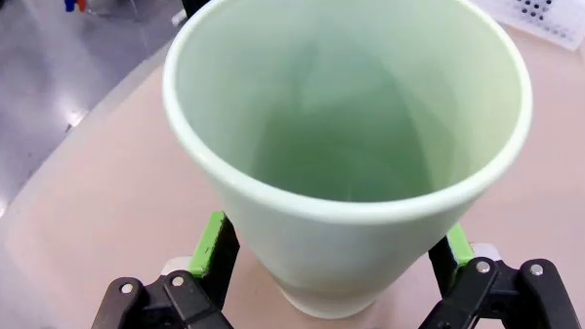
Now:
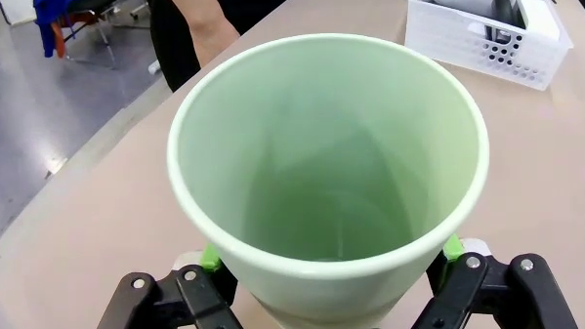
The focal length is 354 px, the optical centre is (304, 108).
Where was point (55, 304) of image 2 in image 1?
[69, 248]
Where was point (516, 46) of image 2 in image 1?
[548, 1]
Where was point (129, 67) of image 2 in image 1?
[151, 19]
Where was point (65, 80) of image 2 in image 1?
[87, 33]
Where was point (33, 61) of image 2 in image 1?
[54, 16]
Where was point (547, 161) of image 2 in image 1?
[577, 120]
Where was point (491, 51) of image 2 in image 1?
[524, 4]
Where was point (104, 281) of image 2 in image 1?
[122, 223]
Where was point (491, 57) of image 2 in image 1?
[524, 10]
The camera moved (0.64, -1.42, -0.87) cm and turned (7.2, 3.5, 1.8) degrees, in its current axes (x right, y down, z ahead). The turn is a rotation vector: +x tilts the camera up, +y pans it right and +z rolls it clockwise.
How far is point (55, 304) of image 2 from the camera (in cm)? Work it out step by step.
Same point in image 1: (69, 248)
Lens distortion: too large to triangulate
Estimated depth ~ 17.9 cm
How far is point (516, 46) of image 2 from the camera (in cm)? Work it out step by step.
Same point in image 1: (548, 1)
Lens distortion: too large to triangulate
Estimated depth ~ 35.8 cm
